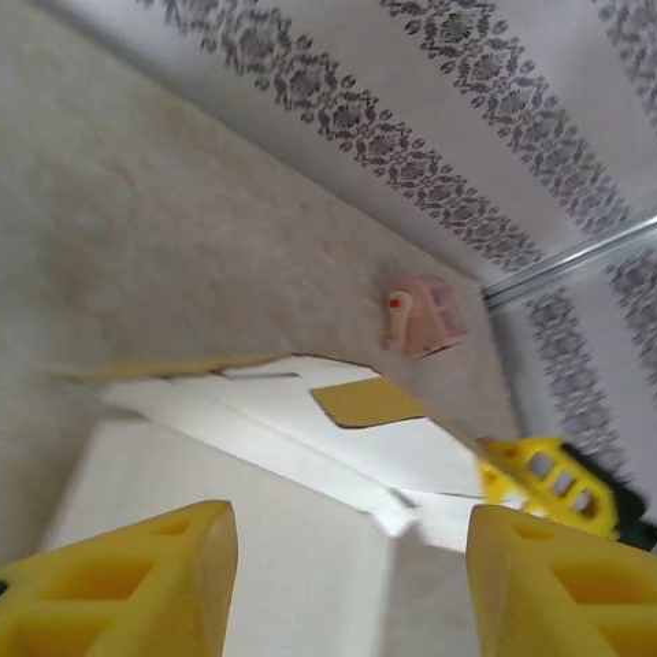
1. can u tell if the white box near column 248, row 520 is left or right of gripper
Aligning the TCP with the white box near column 248, row 520 requires a shift to the left.
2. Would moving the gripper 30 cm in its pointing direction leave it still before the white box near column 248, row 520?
No
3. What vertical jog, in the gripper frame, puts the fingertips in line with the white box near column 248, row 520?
For the arm to point straight at the white box near column 248, row 520, its up/down shift in gripper coordinates is 19.7 cm down.
